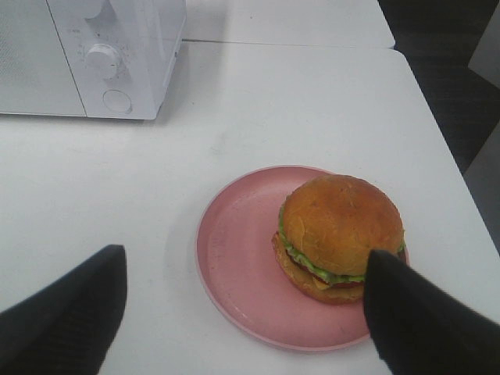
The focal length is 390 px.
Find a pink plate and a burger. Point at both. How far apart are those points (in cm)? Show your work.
Pink plate: pixel (235, 258), depth: about 39.2 cm
Burger: pixel (341, 235), depth: about 30.9 cm
Offset across the image: about 9.5 cm
Depth offset = 39.2 - 30.9 = 8.3 cm
Straight-line distance = sqrt(offset across the image^2 + depth offset^2) = sqrt(9.5^2 + 8.3^2) = 12.6 cm
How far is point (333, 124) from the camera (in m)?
0.552
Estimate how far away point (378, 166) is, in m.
0.498
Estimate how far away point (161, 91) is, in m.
0.538
